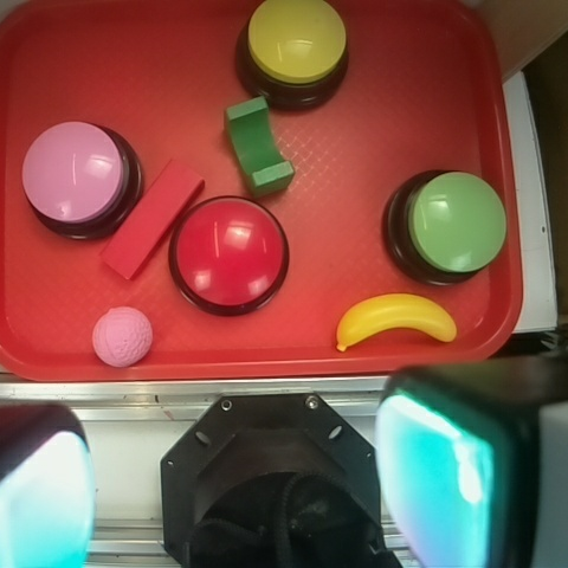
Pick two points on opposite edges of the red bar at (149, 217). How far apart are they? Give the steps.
Actual size ≈ 3.1 cm
Edges: (136, 207), (167, 231)
Apparent size = √((167 − 136)² + (231 − 207)²) = 39 px
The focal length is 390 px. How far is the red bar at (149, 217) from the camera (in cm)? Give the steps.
Depth = focal length × actual size ÷ apparent size = 390 × 3.1 ÷ 39 = 31.0 cm
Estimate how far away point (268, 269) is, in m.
0.287
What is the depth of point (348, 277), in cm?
31.1
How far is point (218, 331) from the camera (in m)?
0.310
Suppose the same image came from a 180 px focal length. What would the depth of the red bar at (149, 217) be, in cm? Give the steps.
Depth = focal length × actual size ÷ apparent size = 180 × 3.1 ÷ 39 = 14.3 cm
